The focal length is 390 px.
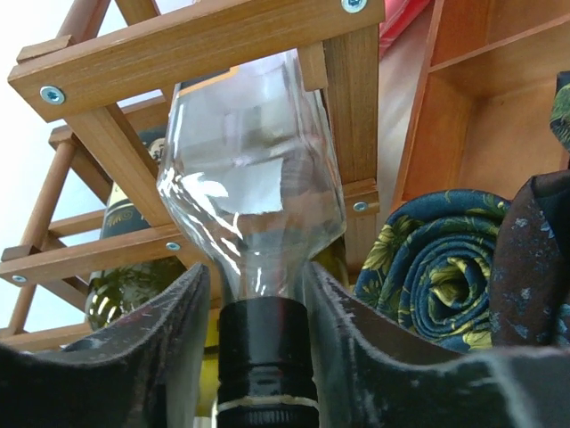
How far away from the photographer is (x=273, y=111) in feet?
0.432

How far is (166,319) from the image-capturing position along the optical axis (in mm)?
87

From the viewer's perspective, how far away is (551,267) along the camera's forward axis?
0.445 feet

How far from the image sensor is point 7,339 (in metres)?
0.322

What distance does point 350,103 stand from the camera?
0.154m

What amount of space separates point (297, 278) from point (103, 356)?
0.069 m

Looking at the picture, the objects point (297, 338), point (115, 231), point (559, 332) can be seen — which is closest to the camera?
point (297, 338)

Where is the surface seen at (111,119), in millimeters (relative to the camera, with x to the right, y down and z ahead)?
(-69, -38, 151)

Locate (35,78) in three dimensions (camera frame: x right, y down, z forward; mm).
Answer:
(-85, -46, 126)

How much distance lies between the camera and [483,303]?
0.559 feet

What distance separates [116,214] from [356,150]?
17.4 cm

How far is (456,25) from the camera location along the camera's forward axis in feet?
0.820

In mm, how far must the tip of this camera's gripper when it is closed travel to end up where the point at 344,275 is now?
97

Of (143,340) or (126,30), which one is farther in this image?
(126,30)

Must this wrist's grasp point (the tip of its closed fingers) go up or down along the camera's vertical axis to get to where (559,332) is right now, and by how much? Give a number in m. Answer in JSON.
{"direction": "down", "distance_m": 0.018}

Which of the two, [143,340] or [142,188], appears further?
[142,188]

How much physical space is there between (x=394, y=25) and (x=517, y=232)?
26.1 cm

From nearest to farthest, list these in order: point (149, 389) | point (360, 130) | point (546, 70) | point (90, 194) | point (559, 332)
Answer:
point (149, 389)
point (559, 332)
point (360, 130)
point (546, 70)
point (90, 194)

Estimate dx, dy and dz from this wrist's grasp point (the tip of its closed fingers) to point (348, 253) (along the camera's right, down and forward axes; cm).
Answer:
(4.8, 0.2, 8.0)

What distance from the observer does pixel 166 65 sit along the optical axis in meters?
0.127

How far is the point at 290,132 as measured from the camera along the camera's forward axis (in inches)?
5.06

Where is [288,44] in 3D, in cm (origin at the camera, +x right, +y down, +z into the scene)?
(0.1, -5.5, 12.4)

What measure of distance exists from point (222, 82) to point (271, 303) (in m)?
0.081

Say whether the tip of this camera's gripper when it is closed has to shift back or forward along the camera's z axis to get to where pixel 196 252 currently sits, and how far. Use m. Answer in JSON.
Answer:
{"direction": "forward", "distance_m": 0.073}

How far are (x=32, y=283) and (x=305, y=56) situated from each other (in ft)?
0.731

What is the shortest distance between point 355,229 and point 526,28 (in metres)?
0.165

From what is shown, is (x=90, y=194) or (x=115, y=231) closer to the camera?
(x=115, y=231)
